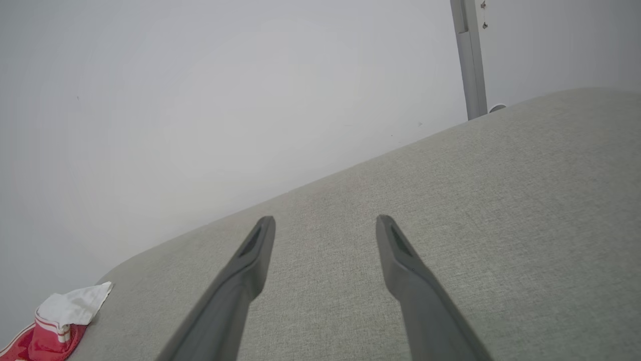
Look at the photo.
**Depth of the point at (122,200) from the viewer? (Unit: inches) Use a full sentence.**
In this image, the depth of the point at (122,200) is roughly 26.1 inches.

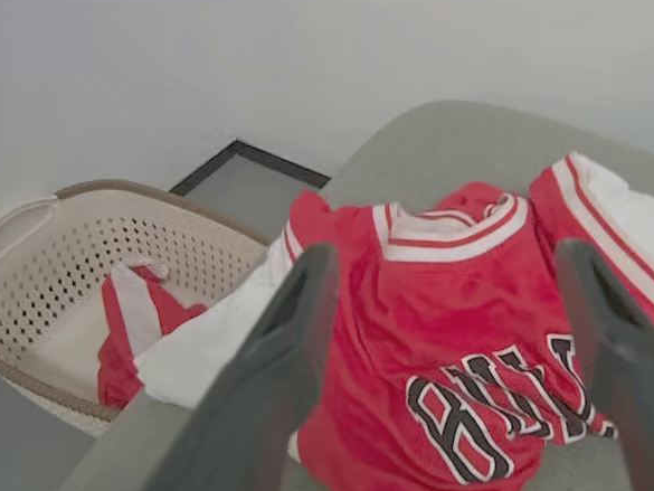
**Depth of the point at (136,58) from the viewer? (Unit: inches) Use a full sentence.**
In this image, the depth of the point at (136,58) is roughly 28.3 inches.

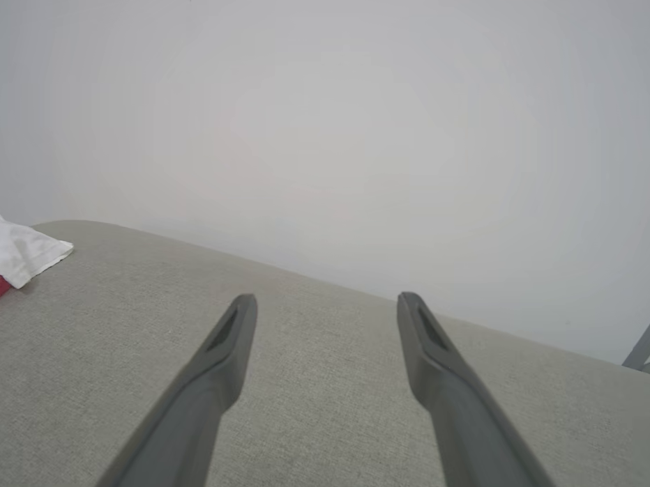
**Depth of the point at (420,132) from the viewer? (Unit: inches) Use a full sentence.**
In this image, the depth of the point at (420,132) is roughly 19.0 inches.

